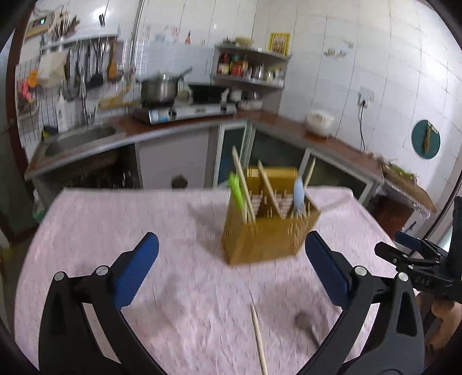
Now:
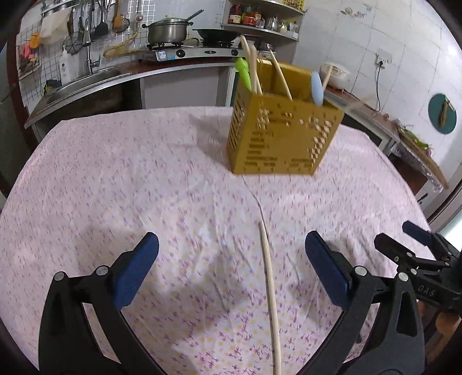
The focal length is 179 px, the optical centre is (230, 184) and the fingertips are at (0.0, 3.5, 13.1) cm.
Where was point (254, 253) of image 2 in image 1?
[247, 327]
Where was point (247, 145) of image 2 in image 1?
[240, 250]
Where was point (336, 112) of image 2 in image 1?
[315, 213]
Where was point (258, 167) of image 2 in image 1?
[249, 259]
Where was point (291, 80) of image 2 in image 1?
[276, 185]
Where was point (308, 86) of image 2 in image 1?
[291, 191]
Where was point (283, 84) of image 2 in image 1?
[270, 194]
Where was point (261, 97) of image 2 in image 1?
[250, 225]
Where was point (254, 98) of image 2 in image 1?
[244, 226]
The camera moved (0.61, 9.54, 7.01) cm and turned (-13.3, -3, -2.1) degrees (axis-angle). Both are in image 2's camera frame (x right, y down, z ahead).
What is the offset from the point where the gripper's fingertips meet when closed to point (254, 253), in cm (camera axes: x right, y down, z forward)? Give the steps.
Same point in image 1: (247, 327)
Lens distortion: too large to triangulate
Depth ≈ 18.8 cm
Right of the camera ≈ 2.6 cm
Down from the camera ≈ 7.8 cm
Offset = (right, down, depth) − fingertips = (2.6, 7.8, 18.8) − (0.0, 3.5, 13.1) = (2.6, 4.3, 5.7) cm
Between the fingers? no
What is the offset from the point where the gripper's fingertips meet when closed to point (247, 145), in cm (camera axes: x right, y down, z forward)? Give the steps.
Same point in image 1: (240, 250)
Lens distortion: too large to triangulate
Depth ≈ 23.3 cm
Right of the camera = (x − centre x) × depth / focal length = (247 − 230) × 23.3 / 179 = 2.2 cm
Down from the camera = (y − centre y) × depth / focal length = (145 − 184) × 23.3 / 179 = -5.1 cm
Offset = (right, down, depth) − fingertips = (2.2, -5.1, 23.3) − (0.0, 3.5, 13.1) = (2.2, -8.6, 10.2) cm
Between the fingers? no
